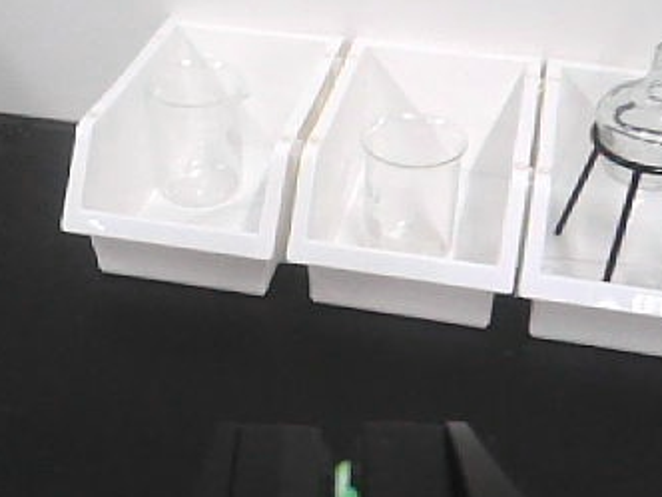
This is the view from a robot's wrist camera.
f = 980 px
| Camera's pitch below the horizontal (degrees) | 37 |
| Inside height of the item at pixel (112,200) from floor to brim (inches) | 4 |
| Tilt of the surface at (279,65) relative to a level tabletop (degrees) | 68 |
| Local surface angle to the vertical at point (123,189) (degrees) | 0 |
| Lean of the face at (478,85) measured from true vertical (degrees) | 10 |
